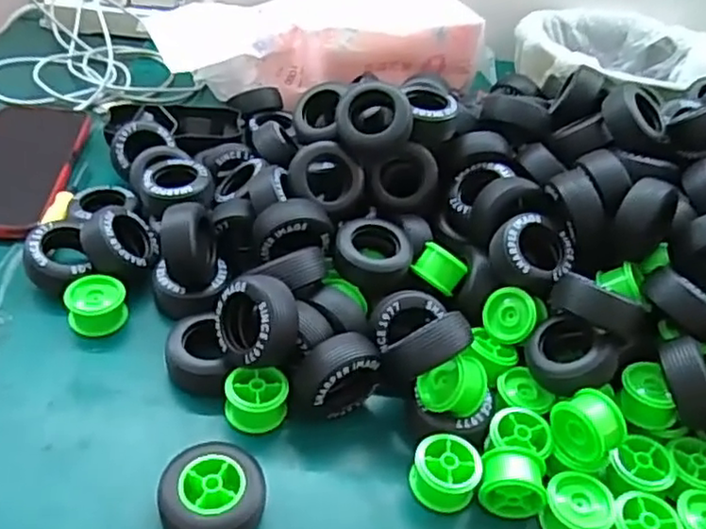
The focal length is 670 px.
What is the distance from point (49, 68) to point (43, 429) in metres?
0.435

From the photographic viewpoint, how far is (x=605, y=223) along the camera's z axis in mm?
401

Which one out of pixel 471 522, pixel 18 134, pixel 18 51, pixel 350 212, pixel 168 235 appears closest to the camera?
pixel 471 522

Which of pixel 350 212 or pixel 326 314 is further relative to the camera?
pixel 350 212

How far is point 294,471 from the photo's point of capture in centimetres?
35.1

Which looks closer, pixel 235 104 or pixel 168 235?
pixel 168 235

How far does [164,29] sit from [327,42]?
5.98 inches

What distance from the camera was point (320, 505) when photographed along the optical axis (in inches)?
13.26

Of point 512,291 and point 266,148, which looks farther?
point 266,148

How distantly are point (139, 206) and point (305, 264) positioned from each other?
163mm

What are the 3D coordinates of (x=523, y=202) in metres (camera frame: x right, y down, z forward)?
(0.114, -0.041, 0.446)

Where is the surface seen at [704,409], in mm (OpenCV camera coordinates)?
(186, 77, 353)

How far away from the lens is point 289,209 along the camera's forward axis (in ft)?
1.357

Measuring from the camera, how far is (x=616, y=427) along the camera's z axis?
34.2 centimetres

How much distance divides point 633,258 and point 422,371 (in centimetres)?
15.1

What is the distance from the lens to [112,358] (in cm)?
39.9

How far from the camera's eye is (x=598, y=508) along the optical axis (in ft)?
1.104

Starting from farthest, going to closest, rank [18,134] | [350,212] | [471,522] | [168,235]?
[18,134], [350,212], [168,235], [471,522]

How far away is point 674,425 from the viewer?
14.76 inches

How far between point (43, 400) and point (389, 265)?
0.211 m

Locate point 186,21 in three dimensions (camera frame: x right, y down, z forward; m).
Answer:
(-0.161, -0.235, 0.645)

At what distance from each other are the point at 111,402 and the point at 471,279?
8.84 inches

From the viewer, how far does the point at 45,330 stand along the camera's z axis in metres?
0.406
